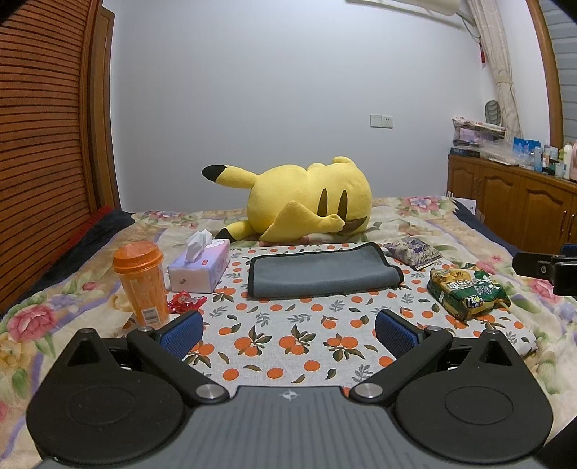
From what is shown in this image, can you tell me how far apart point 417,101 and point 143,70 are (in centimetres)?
203.9

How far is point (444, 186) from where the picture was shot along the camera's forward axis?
6.139 ft

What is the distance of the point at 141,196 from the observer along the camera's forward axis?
178.3 centimetres

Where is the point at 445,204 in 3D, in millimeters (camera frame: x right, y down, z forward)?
(701, -211, 1069)

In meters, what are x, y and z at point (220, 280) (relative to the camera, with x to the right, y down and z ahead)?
(-0.150, 0.064, 0.557)

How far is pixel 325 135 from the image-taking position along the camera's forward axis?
1.711 m

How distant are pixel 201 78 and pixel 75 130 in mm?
1149

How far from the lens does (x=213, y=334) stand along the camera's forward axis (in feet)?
1.277

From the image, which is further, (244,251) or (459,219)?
(459,219)

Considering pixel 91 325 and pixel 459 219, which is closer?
pixel 91 325

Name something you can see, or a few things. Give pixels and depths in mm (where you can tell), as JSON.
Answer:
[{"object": "orange cup", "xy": [142, 285], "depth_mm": 348}, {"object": "orange-patterned cloth", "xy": [289, 343], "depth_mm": 372}, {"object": "purple snack bag", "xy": [413, 251], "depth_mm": 597}, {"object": "green noodle pack", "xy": [467, 290], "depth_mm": 398}, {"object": "yellow plush toy", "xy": [307, 204]}, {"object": "red wrapper", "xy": [184, 301], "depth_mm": 449}]

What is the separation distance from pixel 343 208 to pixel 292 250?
0.682 feet

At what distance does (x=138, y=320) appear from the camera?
378 mm

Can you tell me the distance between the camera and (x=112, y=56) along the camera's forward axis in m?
1.309

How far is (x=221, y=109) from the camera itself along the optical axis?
5.244 feet

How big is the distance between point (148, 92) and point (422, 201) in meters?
1.903

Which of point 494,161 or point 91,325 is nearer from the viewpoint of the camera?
point 91,325

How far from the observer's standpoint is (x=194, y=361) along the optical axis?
1.087ft
